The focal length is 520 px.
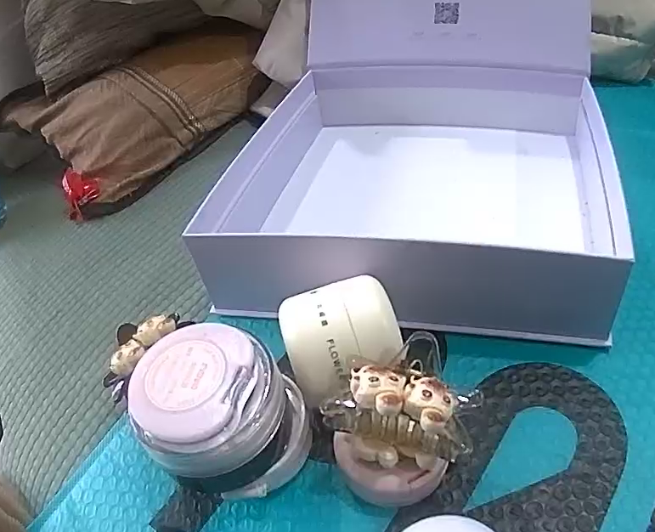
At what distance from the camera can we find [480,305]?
24.2 cm

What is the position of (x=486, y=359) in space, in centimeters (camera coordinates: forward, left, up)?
(24.2, -7.7, -4.5)

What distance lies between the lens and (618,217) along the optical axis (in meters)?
0.230

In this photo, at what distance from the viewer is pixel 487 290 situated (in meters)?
0.234

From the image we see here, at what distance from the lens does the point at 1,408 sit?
0.292 metres

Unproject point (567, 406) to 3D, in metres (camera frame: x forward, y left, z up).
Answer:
(0.215, -0.110, -0.062)

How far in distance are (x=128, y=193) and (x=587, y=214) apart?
36.0cm

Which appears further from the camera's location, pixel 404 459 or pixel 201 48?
pixel 201 48

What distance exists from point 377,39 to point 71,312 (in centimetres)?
30.0

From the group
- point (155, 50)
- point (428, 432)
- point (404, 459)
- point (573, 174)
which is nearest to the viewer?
point (428, 432)

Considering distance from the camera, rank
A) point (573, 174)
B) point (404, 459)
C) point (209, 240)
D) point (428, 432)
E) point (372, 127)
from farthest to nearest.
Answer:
point (372, 127) → point (573, 174) → point (209, 240) → point (404, 459) → point (428, 432)

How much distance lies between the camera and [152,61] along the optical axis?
456mm

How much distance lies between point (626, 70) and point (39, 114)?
581 millimetres

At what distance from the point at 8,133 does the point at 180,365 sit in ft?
1.622

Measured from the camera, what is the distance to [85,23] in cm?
42.1

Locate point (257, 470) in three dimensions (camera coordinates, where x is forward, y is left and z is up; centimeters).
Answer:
(19.3, 2.9, -7.9)

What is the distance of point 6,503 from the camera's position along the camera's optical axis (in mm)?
229

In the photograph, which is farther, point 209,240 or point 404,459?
point 209,240

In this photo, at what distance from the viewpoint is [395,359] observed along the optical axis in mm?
209

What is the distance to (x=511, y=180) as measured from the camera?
1.113ft

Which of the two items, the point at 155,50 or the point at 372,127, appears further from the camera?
the point at 155,50

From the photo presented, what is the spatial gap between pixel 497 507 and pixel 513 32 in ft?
1.089

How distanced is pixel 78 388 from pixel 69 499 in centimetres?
7.4
